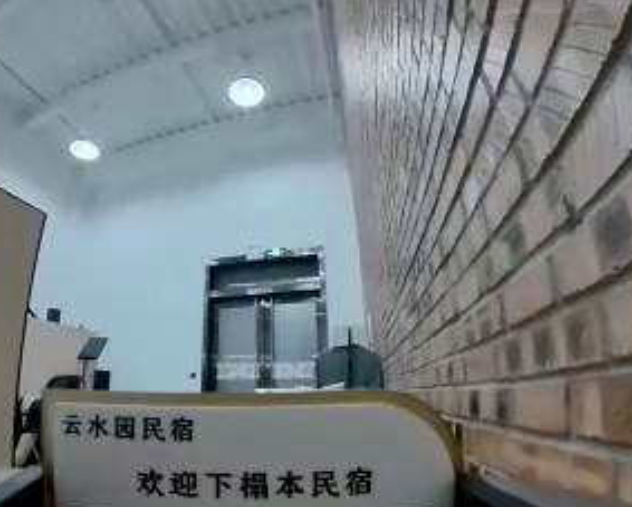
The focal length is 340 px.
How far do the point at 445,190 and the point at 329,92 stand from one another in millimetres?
5176

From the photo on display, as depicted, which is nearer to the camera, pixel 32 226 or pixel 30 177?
pixel 32 226

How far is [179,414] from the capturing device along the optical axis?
0.076 m

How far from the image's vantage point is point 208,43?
14.279 ft

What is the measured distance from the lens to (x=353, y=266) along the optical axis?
4.829 m

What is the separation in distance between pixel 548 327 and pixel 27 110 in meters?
7.043

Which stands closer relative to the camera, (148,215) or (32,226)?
(32,226)

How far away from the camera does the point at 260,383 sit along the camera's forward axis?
14.622 ft

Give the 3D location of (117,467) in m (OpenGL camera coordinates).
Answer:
(-0.052, -0.057, -0.068)

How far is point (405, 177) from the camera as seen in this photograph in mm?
1020

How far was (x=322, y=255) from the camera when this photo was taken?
194.66 inches

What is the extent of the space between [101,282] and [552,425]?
624.9cm

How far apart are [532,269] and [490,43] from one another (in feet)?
0.849

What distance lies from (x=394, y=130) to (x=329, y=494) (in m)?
1.153

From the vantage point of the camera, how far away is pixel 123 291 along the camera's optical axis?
5029mm

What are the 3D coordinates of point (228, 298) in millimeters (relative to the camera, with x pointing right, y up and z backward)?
(-1309, -661, -4933)

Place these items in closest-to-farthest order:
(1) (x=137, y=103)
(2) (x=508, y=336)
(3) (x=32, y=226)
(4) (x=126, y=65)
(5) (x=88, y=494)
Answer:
(5) (x=88, y=494) < (2) (x=508, y=336) < (3) (x=32, y=226) < (4) (x=126, y=65) < (1) (x=137, y=103)

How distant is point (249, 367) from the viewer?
4.553 metres

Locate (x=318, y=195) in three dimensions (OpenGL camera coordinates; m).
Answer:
(0.042, 0.904, -5.322)

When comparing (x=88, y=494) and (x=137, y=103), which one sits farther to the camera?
(x=137, y=103)

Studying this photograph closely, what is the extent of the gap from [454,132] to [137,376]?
540.1 centimetres

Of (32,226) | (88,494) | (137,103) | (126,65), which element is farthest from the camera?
(137,103)

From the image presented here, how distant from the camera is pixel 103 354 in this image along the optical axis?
464.4 centimetres
